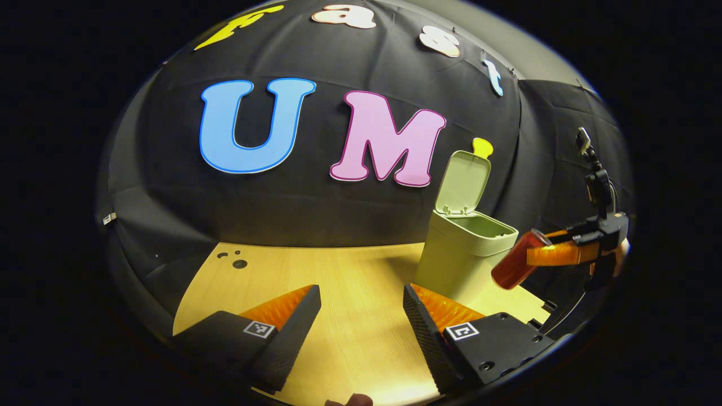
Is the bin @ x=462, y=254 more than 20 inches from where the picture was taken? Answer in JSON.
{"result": false}
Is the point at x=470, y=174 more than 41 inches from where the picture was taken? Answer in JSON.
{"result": false}
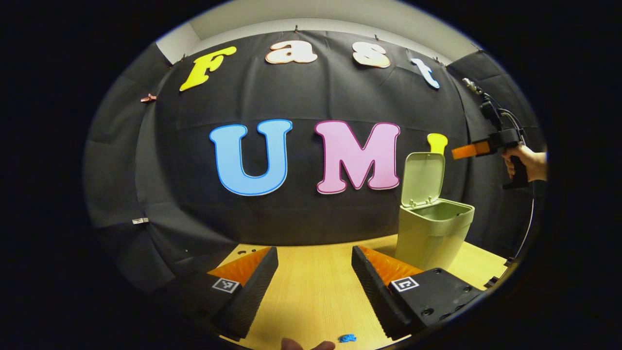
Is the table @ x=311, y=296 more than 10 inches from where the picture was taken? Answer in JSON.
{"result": true}
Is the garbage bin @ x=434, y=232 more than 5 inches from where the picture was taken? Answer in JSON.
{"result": true}
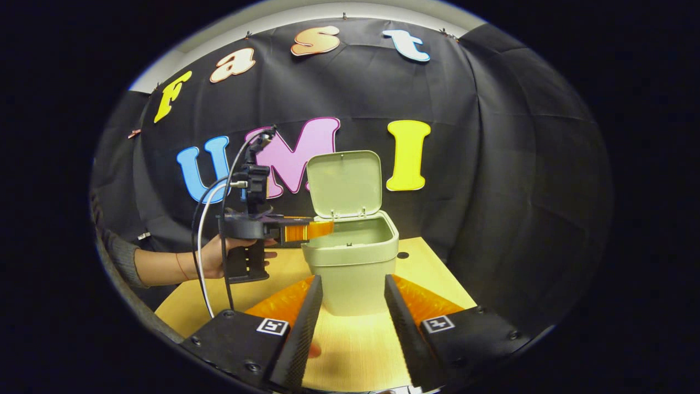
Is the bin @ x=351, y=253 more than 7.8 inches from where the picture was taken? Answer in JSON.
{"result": true}
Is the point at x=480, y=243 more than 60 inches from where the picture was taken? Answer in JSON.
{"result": false}
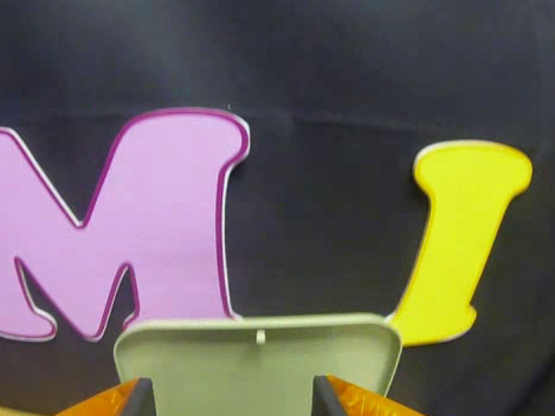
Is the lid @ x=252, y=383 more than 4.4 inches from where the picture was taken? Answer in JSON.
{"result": true}
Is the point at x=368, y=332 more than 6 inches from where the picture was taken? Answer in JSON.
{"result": true}
